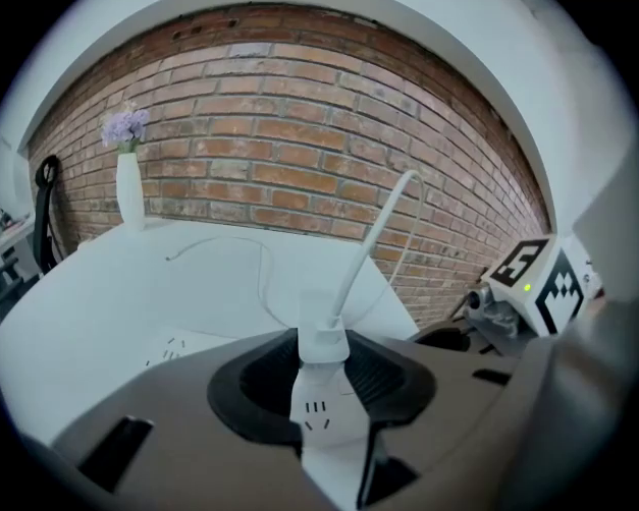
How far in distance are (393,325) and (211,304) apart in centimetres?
28.2

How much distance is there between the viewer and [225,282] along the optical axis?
9.20 inches

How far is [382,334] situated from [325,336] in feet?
0.541

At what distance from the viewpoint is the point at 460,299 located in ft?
2.636

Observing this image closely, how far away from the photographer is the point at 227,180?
1.201 ft

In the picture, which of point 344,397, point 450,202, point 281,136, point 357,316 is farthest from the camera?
point 450,202

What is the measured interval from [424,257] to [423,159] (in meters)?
0.383

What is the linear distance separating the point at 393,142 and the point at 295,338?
0.518m

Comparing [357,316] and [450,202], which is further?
[450,202]

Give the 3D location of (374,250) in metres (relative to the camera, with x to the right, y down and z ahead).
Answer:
(0.196, -0.016, 0.530)

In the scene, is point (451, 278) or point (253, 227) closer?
point (253, 227)

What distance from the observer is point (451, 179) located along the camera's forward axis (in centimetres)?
42.1

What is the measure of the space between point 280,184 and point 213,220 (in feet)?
0.776

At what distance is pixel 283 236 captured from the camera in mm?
426

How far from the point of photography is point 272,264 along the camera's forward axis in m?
0.307

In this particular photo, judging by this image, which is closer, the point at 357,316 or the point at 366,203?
the point at 357,316

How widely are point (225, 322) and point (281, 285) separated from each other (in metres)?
0.109

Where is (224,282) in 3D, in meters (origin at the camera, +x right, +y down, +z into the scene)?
(-0.159, 0.045, 0.233)

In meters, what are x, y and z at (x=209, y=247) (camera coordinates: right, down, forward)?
(-0.248, -0.017, 0.305)

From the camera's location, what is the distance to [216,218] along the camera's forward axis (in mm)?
412

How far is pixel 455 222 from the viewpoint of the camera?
50.9cm

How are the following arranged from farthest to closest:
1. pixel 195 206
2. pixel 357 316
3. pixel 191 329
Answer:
pixel 195 206 > pixel 357 316 > pixel 191 329

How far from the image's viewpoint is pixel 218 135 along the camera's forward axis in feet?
0.997
